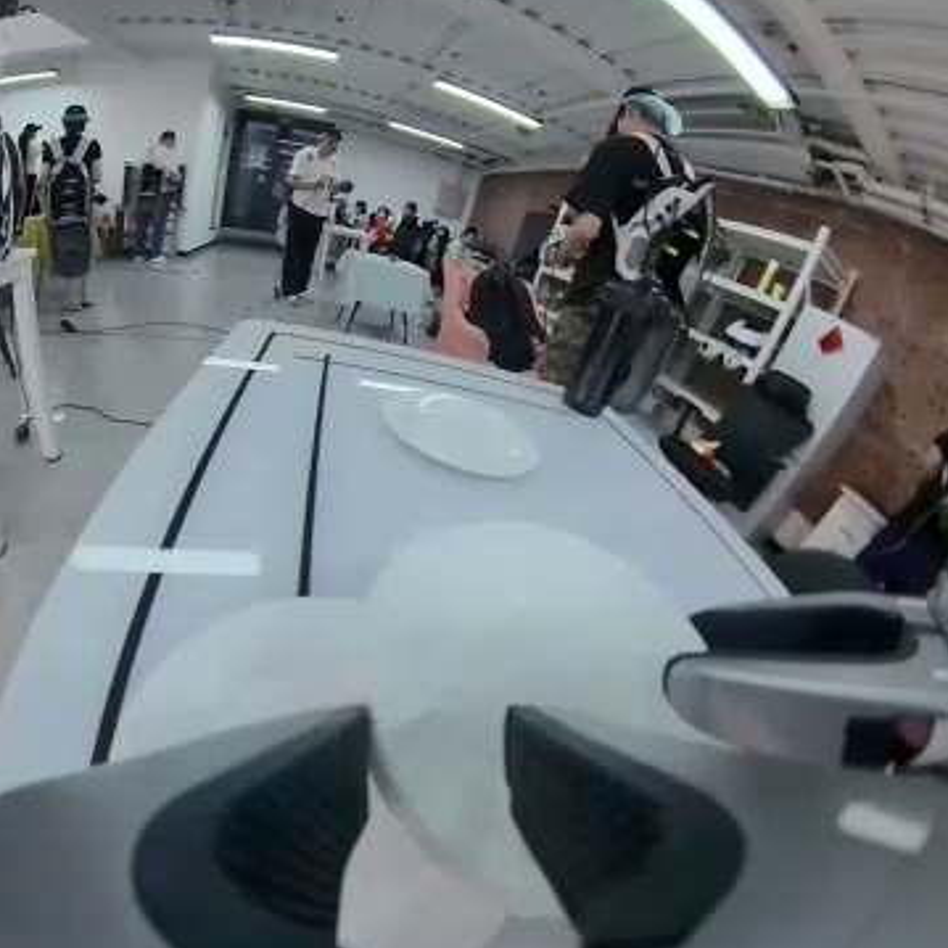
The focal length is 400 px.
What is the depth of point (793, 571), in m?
0.590
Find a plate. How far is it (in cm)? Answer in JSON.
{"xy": [463, 434], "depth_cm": 38.1}
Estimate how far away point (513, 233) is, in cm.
522.5
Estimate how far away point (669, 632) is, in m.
0.141
